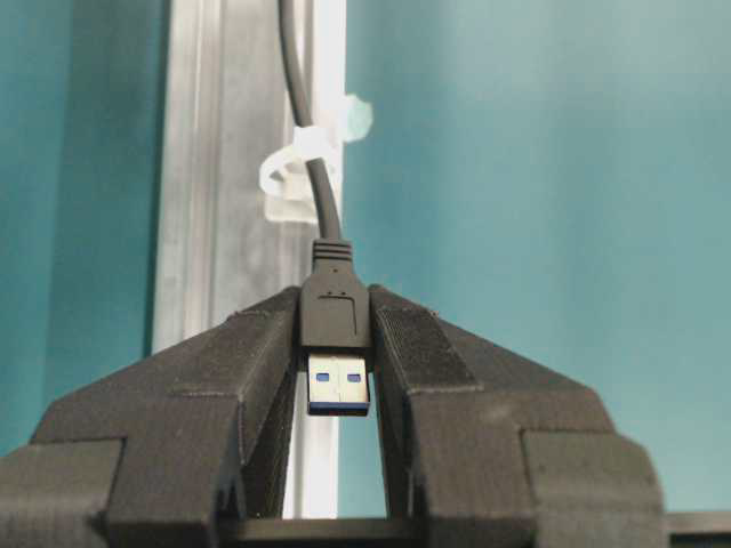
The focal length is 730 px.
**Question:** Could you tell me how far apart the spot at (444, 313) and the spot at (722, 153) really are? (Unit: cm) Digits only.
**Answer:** 13

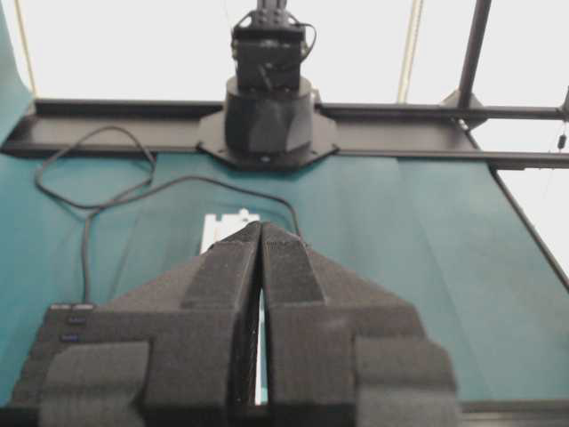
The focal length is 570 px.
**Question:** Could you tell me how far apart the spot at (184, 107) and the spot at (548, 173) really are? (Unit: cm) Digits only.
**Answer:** 56

